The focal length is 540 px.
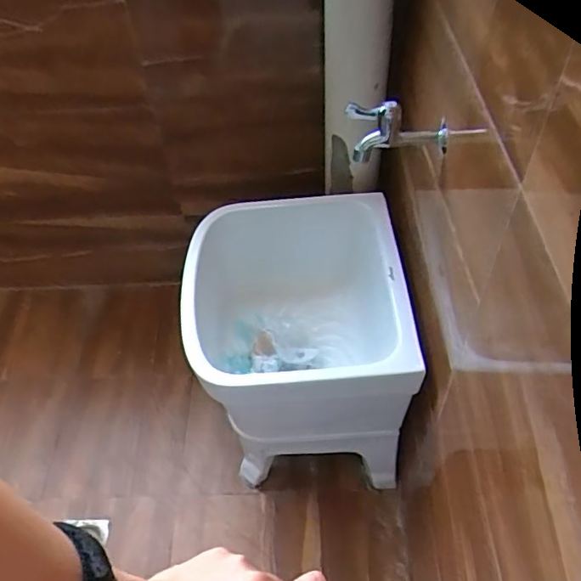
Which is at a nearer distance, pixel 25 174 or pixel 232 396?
pixel 232 396

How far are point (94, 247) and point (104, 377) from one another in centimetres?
35.4

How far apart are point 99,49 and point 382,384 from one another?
0.913m

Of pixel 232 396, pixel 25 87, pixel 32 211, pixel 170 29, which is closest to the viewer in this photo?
pixel 232 396

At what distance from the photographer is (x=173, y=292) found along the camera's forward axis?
1.527m

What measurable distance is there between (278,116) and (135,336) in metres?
0.671

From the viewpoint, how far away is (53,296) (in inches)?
60.47

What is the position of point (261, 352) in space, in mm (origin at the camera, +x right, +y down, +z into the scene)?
(-56, 118, 1031)

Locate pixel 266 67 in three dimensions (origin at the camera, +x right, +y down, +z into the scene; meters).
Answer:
(-0.052, -0.477, 1.153)

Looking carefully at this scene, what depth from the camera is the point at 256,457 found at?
1131mm

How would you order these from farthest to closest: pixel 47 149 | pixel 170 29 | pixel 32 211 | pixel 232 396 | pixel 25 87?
pixel 32 211
pixel 47 149
pixel 25 87
pixel 170 29
pixel 232 396

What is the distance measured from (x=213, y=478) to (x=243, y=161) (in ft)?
2.414

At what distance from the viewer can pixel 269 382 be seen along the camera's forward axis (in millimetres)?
789

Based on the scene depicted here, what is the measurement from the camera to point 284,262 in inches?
44.36

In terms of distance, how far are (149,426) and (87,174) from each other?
61.4 cm

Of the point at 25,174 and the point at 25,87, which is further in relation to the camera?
the point at 25,174

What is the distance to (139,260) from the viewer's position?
1.498 m

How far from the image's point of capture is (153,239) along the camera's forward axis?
144.0 centimetres

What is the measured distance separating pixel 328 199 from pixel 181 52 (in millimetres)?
399

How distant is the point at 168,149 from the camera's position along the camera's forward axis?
1247 mm

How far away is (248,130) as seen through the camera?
1243 mm

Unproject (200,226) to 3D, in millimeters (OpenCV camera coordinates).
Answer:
(-182, -129, 1082)
